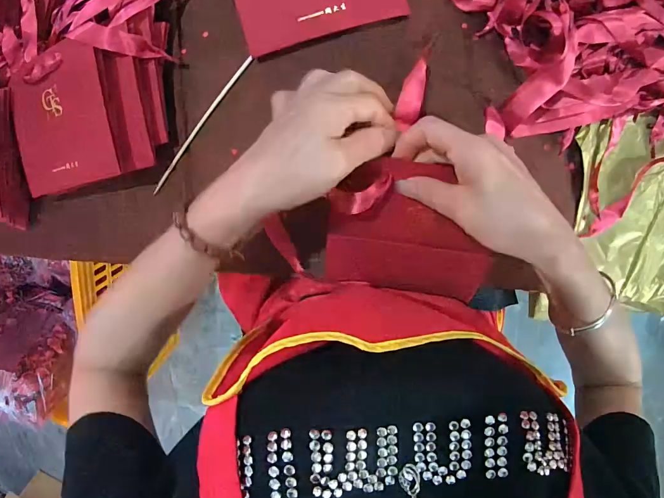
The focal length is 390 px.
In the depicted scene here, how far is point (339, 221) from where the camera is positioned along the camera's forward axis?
0.31 m

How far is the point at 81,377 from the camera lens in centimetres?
24.5

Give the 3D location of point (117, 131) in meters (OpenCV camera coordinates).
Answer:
(-0.191, -0.110, 0.300)

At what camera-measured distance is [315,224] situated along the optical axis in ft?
1.15

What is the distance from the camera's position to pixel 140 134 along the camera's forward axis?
31.7 cm

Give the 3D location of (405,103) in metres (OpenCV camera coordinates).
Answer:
(0.058, -0.118, 0.296)

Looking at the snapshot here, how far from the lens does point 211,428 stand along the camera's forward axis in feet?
0.58

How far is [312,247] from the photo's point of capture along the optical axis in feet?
1.16

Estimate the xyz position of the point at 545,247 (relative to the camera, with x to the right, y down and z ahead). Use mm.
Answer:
(130, -4, 213)

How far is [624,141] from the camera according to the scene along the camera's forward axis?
30.2cm

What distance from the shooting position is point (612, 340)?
0.801 ft

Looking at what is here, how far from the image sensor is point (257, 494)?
0.475ft
